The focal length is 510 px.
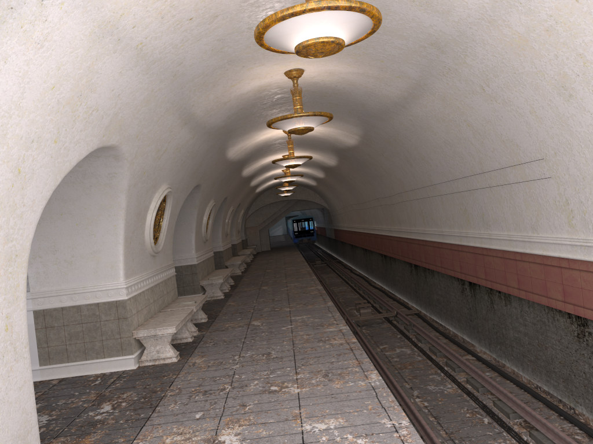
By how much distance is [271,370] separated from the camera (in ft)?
20.6

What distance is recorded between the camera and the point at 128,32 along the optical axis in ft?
13.9

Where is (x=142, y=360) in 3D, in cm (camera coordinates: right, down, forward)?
(-217, 195, 722)

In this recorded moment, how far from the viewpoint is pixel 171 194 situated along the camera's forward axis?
8989 mm

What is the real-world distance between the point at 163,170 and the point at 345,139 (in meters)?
5.94

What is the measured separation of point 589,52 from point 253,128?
7.57 m

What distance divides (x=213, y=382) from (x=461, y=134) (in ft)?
16.4

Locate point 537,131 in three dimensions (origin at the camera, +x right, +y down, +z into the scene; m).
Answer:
(2.74, -1.03, 5.85)

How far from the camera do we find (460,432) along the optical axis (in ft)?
21.5

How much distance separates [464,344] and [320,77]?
5.86 meters

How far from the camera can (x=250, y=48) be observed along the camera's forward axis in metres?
6.26

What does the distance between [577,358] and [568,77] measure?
3.53 m

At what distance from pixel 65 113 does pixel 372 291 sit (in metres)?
13.5

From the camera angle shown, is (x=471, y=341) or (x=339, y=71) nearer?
(x=339, y=71)

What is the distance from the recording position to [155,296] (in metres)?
8.69

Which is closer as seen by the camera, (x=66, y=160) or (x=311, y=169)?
(x=66, y=160)

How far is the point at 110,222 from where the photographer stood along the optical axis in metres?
7.00

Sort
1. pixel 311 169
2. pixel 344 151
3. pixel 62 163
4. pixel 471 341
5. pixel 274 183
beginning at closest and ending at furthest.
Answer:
pixel 62 163 → pixel 471 341 → pixel 344 151 → pixel 311 169 → pixel 274 183

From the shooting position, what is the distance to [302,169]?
73.0 ft

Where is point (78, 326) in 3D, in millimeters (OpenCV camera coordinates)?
(-3017, 1446, 7107)

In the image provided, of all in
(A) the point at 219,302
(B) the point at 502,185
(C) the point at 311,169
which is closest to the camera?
(B) the point at 502,185

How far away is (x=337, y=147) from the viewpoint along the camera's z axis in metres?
14.4

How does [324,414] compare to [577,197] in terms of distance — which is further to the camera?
[577,197]
